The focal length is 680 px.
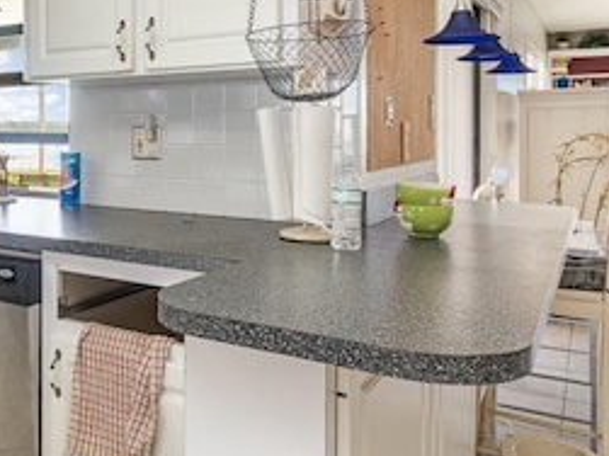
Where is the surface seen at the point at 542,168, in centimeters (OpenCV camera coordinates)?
(195, -55, 646)

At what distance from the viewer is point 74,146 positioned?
245 cm

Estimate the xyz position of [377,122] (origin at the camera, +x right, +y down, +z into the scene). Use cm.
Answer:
(21, -34, 221)

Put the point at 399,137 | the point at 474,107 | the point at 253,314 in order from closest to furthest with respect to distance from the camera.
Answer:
the point at 253,314, the point at 399,137, the point at 474,107

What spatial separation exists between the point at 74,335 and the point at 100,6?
1026 millimetres

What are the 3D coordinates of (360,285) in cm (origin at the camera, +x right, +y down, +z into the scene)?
(8, 9, 128)

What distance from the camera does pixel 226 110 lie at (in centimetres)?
219

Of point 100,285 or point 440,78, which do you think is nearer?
point 100,285

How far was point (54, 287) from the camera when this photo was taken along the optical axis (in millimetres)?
1735

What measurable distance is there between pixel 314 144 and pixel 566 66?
832 centimetres

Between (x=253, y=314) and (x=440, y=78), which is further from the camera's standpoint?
(x=440, y=78)

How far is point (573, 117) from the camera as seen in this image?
20.6 ft

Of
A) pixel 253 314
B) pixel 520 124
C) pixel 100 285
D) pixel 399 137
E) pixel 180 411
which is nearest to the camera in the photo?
pixel 253 314

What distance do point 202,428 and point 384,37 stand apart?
1467mm

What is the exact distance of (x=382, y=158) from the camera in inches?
90.2

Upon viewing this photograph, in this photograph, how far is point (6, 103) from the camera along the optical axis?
9.24ft

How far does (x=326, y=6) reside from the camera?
74.1 inches

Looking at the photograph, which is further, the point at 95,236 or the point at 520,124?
the point at 520,124

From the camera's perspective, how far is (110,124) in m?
2.38

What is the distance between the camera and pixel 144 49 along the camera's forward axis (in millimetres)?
1975

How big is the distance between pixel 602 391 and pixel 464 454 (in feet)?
1.61

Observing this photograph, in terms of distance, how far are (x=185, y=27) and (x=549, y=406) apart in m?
2.49

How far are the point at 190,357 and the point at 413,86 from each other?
5.96ft
